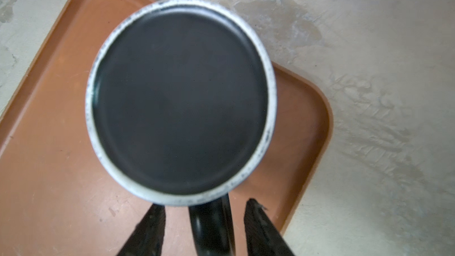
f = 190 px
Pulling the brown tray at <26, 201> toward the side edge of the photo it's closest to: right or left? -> left
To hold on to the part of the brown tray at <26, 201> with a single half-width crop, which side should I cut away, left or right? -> right
